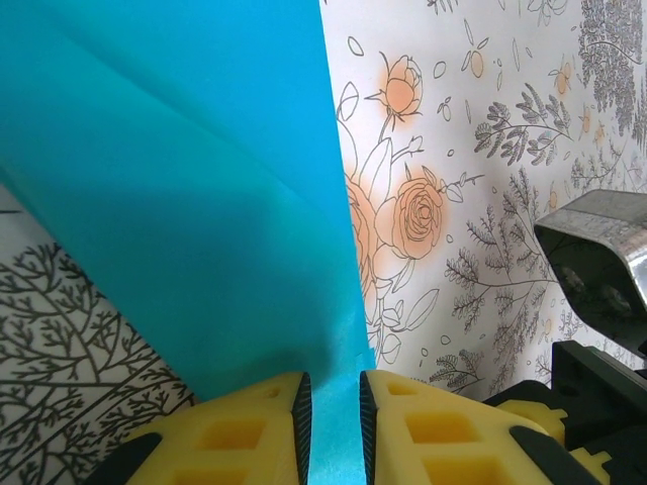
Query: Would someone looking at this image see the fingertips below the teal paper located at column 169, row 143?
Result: Yes.
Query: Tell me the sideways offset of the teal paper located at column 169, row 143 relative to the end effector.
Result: For the teal paper located at column 169, row 143: 1.1 in to the left.
